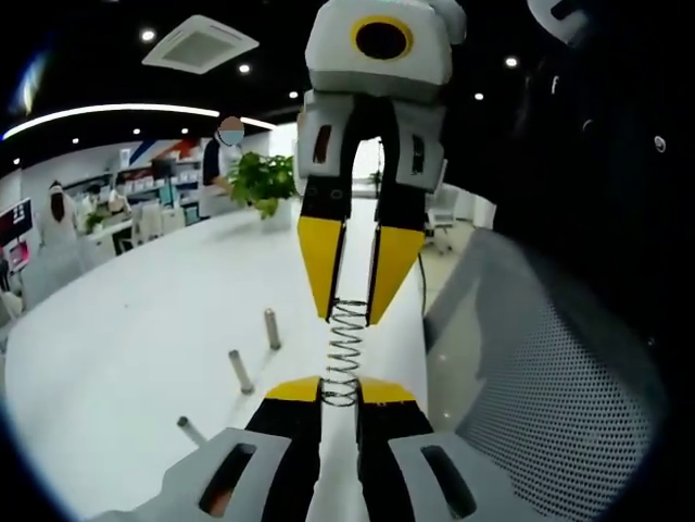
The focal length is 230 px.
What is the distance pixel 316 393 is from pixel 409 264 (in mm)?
70

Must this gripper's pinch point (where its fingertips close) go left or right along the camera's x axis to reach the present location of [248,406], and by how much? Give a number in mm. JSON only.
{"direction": "left", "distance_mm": 105}

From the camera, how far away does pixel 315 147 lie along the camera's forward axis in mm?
108

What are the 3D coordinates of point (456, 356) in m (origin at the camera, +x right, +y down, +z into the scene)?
(0.130, 0.103, 0.236)

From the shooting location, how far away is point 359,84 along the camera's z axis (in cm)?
9.9

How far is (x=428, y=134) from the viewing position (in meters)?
0.11

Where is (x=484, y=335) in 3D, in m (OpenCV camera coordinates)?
(0.148, 0.071, 0.206)

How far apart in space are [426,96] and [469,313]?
23.7cm

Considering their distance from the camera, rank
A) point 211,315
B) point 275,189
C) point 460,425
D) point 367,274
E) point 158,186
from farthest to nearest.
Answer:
1. point 158,186
2. point 275,189
3. point 367,274
4. point 211,315
5. point 460,425

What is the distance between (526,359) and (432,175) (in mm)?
165

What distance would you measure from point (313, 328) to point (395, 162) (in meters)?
0.27

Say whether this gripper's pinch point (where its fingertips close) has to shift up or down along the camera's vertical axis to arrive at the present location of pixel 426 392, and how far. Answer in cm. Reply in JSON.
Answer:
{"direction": "down", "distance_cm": 7.7}

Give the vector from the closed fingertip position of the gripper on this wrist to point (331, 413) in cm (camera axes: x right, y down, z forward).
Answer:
(-1.8, 8.3, 7.8)

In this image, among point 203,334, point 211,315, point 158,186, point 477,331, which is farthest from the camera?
point 158,186

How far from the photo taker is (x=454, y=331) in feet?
0.86

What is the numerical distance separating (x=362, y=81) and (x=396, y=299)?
0.35 meters

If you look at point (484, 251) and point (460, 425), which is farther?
point (484, 251)

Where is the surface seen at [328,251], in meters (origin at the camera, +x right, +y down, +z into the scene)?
(-0.008, -0.008, 0.103)

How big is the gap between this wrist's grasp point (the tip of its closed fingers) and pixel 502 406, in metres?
0.14

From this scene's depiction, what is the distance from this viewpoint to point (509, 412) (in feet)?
0.40

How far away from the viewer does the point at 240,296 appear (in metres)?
0.41

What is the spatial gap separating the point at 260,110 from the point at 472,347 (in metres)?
5.28

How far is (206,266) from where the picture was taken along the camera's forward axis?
550 millimetres

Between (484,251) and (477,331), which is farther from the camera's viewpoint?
(484,251)

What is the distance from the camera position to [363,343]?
0.30m

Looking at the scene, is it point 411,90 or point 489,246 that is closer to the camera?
point 411,90

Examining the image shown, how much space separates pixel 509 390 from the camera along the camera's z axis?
13.7 centimetres
